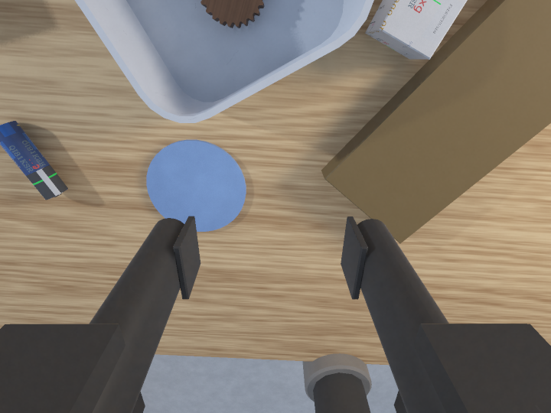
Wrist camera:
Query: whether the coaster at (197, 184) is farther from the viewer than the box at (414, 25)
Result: Yes
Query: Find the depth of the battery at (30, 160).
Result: 0.266 m
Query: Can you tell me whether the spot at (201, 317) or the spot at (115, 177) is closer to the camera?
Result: The spot at (115, 177)
